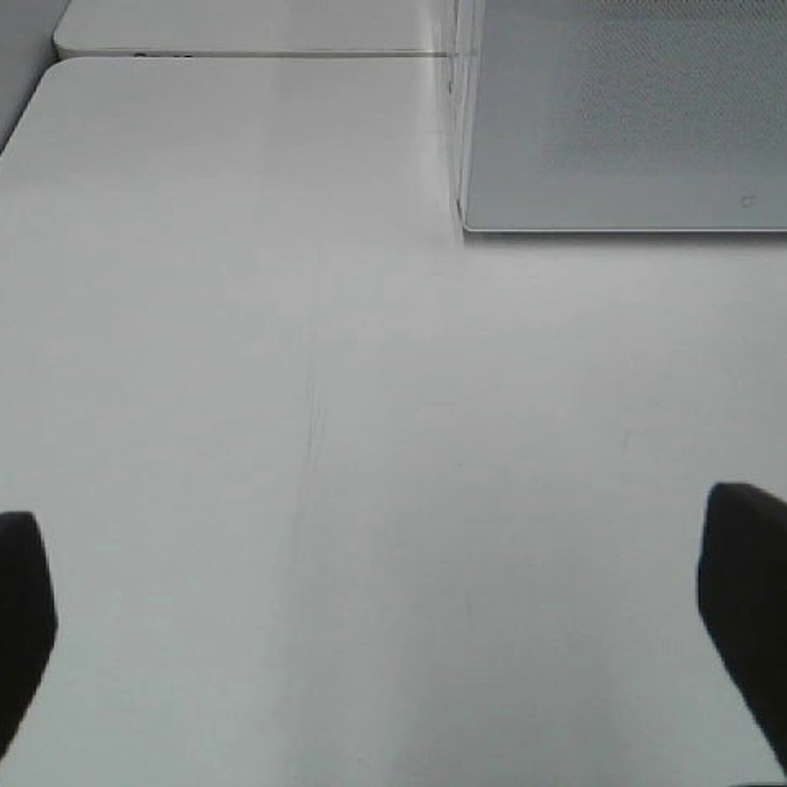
sideways alignment to the white microwave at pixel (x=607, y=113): Right 0.138 meters
gripper advance to level with the white microwave: 0.392 meters
Wrist-cam up/down from the tool axis toward the white microwave: Up
